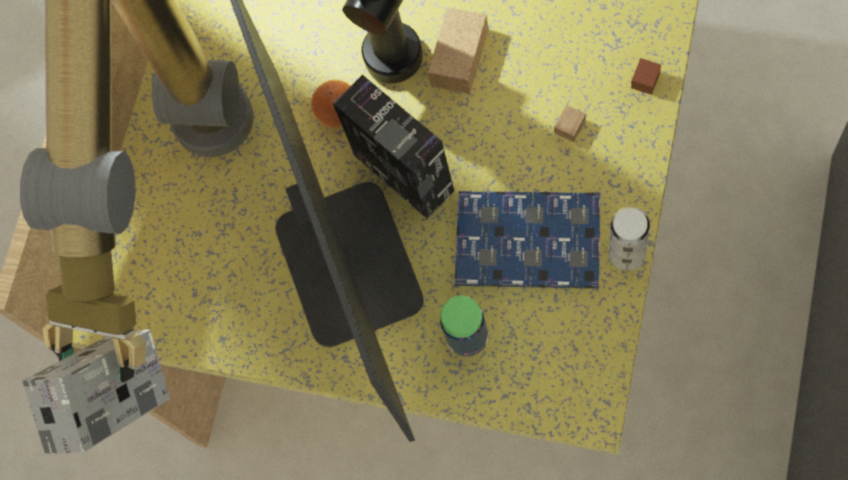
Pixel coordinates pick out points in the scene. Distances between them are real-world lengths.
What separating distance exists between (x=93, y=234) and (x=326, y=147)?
22.05 inches

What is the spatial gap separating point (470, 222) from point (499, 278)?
9.6 cm

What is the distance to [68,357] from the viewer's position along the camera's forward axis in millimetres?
1691

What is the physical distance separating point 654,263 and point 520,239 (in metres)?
0.914

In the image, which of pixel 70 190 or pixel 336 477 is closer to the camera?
pixel 70 190

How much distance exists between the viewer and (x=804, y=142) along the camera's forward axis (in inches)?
113.64

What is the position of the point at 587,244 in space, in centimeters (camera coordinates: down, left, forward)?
(0.6, -23.5, 197.7)

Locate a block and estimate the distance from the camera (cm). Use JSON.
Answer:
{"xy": [570, 123], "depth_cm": 202.8}

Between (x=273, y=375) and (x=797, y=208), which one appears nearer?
(x=273, y=375)

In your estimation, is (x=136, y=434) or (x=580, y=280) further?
(x=136, y=434)

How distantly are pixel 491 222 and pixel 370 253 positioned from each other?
18.2 cm

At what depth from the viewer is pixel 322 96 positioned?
2040mm

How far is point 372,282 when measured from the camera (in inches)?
78.62

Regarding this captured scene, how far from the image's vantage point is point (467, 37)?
206.3 centimetres

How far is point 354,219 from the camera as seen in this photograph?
6.664ft

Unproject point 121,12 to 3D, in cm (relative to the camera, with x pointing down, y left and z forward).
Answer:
(-28.9, 38.5, 174.9)

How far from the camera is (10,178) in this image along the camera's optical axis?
3.062m

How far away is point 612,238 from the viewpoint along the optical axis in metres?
1.874
